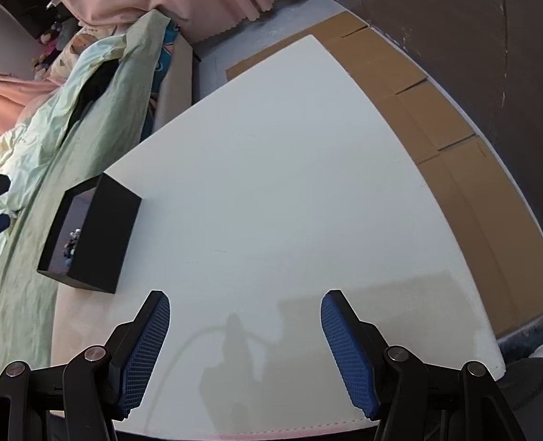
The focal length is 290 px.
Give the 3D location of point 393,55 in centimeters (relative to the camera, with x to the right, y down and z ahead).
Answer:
(42.3, -54.9, 80.7)

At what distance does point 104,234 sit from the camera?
9.98 inches

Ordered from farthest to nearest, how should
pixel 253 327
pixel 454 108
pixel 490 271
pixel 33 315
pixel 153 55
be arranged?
pixel 153 55 → pixel 454 108 → pixel 490 271 → pixel 33 315 → pixel 253 327

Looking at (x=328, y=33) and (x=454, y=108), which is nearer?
(x=454, y=108)

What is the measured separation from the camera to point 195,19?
1277 millimetres

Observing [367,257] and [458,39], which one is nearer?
[367,257]

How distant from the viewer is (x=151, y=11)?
113.3cm

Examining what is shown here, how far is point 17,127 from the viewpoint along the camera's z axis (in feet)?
3.343

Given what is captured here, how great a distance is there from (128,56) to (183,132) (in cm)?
74.0

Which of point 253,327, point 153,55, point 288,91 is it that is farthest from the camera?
point 153,55

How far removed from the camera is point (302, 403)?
0.438ft

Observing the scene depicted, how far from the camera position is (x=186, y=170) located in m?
0.283

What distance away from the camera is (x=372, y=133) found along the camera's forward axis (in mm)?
190

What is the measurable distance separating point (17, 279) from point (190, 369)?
54.0cm

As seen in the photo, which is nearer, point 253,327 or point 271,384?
point 271,384

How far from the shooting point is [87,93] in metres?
0.671

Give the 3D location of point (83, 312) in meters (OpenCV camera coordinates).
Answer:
(-0.209, 0.105, 0.266)

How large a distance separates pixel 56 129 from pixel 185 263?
76.2 centimetres

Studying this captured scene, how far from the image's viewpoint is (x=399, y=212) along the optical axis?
15.7cm

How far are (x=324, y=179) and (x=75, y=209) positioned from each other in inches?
12.16

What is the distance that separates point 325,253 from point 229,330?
7.8cm

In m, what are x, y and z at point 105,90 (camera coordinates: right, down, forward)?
(-0.480, -0.387, 0.696)

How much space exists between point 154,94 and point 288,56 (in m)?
0.742
